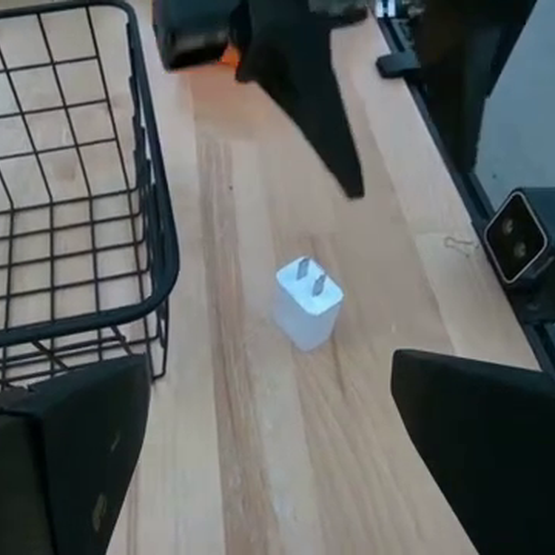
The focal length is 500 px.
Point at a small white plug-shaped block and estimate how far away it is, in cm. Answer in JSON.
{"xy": [307, 302], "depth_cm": 26.0}
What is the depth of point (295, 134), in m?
0.39
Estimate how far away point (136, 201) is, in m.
0.36
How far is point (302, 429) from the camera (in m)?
0.26
